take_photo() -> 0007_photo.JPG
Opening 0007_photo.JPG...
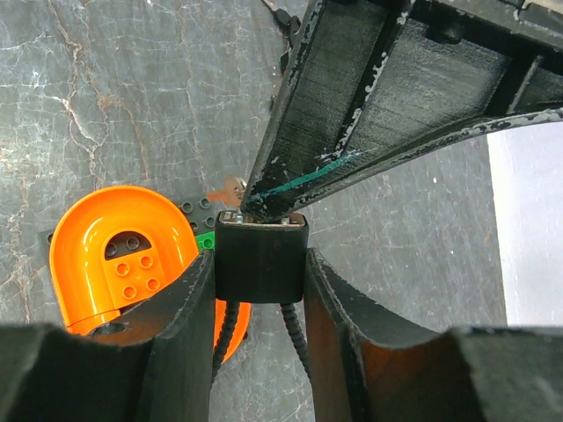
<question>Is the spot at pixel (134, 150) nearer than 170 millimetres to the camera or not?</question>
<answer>no</answer>
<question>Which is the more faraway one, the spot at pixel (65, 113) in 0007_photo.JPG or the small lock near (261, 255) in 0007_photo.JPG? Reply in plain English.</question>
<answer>Comparing the small lock near (261, 255) in 0007_photo.JPG and the spot at pixel (65, 113) in 0007_photo.JPG, the more distant object is the spot at pixel (65, 113) in 0007_photo.JPG.</answer>
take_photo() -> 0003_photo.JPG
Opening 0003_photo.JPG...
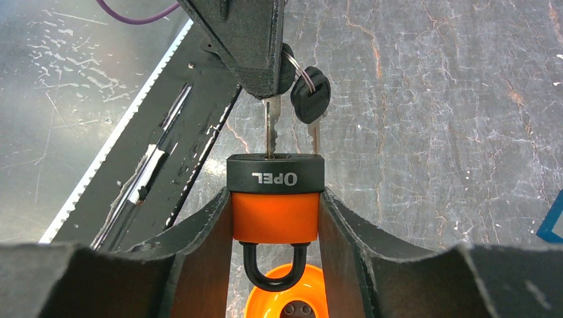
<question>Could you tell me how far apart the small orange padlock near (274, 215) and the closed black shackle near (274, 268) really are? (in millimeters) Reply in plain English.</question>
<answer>Taking depth into account, the small orange padlock near (274, 215) and the closed black shackle near (274, 268) are 155 millimetres apart.</answer>
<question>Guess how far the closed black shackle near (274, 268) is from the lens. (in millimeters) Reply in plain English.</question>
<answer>The camera depth at the closed black shackle near (274, 268) is 267 millimetres.</answer>
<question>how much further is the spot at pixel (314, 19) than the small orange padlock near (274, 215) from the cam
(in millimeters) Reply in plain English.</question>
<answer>The front-to-back separation from the small orange padlock near (274, 215) back to the spot at pixel (314, 19) is 294 millimetres.</answer>
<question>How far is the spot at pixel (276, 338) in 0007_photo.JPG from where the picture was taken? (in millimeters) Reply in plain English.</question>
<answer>The spot at pixel (276, 338) in 0007_photo.JPG lies at roughly 337 millimetres from the camera.</answer>
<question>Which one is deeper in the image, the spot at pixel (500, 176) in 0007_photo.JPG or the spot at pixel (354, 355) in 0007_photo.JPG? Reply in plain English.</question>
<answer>Comparing how far the spot at pixel (354, 355) in 0007_photo.JPG and the spot at pixel (500, 176) in 0007_photo.JPG are from the camera, the farther is the spot at pixel (500, 176) in 0007_photo.JPG.</answer>
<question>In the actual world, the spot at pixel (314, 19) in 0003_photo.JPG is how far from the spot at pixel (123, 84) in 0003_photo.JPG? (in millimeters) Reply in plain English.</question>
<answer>The spot at pixel (123, 84) in 0003_photo.JPG lies at a distance from the spot at pixel (314, 19) in 0003_photo.JPG of about 289 millimetres.</answer>
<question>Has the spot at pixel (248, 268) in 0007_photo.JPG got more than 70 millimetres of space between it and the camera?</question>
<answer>yes</answer>
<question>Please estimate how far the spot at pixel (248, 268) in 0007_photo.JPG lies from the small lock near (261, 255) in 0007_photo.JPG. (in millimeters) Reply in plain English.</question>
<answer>A straight line from the spot at pixel (248, 268) in 0007_photo.JPG to the small lock near (261, 255) in 0007_photo.JPG would be 7 millimetres long.</answer>
